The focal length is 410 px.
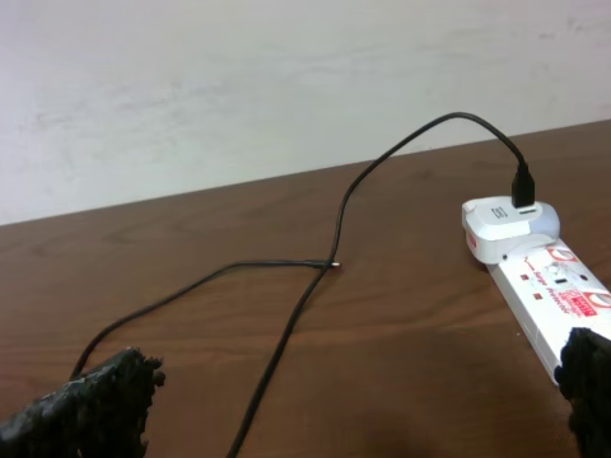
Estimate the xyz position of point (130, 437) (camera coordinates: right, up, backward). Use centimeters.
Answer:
(-3.7, -4.4, -9.0)

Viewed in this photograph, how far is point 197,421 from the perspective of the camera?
0.29m

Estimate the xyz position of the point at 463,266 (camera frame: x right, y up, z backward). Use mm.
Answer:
(144, -34, -363)

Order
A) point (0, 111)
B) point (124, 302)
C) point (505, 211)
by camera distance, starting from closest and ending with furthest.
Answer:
1. point (505, 211)
2. point (124, 302)
3. point (0, 111)

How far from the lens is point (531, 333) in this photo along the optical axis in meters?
0.28

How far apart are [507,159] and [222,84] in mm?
387

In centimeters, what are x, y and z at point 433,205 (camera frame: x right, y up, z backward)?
(14.7, 2.7, -46.1)

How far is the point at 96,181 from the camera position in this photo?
0.64 metres

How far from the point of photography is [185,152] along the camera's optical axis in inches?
23.95

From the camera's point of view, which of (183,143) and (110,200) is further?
(110,200)

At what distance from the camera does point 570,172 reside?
0.46 m

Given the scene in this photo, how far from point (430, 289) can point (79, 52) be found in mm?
521

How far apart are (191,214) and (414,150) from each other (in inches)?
12.93

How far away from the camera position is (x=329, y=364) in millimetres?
307

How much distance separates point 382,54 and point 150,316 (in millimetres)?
412

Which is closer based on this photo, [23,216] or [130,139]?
[130,139]

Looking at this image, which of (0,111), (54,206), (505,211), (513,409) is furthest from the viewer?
(54,206)

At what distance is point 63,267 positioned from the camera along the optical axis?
530 mm

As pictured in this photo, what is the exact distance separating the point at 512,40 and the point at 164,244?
0.51 m

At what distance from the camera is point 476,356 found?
0.920ft

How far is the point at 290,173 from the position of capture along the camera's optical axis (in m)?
0.62

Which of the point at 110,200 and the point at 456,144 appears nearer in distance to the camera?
the point at 456,144

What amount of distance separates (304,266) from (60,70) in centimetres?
42.3
